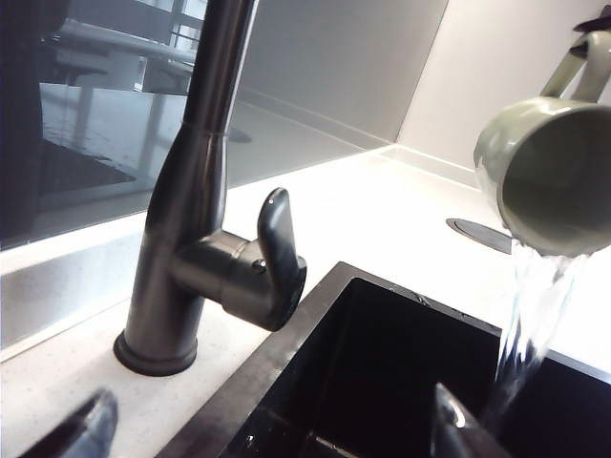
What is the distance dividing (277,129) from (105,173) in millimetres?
279

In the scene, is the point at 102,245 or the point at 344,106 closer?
the point at 102,245

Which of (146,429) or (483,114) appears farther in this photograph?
(483,114)

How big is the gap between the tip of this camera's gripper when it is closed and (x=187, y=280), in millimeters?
151

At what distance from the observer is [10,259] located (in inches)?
9.03

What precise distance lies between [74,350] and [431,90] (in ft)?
4.07

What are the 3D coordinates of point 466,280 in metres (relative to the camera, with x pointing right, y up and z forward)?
(0.197, -0.065, 0.562)

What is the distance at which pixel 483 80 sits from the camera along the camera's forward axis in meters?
1.23

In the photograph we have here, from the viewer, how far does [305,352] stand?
34.2cm

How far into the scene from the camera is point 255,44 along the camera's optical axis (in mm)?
412

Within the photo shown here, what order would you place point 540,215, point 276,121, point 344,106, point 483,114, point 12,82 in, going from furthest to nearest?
point 483,114
point 344,106
point 276,121
point 540,215
point 12,82

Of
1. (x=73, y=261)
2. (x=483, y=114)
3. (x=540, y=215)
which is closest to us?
(x=73, y=261)

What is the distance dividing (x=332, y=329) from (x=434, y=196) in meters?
0.69

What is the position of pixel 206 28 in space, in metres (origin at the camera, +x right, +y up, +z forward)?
(-0.051, 0.096, 0.206)

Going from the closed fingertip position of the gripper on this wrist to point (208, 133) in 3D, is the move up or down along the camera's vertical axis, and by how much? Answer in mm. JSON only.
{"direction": "up", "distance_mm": 88}

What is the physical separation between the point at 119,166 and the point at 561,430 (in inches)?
18.13

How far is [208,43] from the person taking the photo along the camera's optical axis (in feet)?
0.68

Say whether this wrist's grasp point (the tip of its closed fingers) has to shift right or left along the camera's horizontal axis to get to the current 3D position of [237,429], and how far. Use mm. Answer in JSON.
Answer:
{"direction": "left", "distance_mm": 31}

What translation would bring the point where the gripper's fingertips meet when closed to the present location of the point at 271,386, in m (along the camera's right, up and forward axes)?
(-0.017, -0.060, 0.175)

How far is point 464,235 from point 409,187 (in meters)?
0.30

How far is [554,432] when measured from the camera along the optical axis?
16.73 inches

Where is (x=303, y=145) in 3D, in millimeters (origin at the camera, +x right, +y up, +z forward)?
(-16, 125, 636)

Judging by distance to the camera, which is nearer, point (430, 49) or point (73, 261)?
point (73, 261)

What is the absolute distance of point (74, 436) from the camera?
79 mm

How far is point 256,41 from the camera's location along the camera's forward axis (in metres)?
0.41

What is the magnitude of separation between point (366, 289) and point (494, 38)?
1046 millimetres

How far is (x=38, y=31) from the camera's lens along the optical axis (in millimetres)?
209
